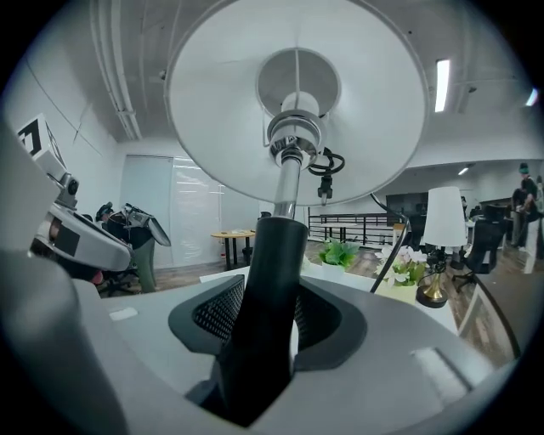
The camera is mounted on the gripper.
1. Using depth, how far is the black stem at (270, 289) from the point at (358, 227)? Tell me briefly.
Best guess: 435.1 cm.
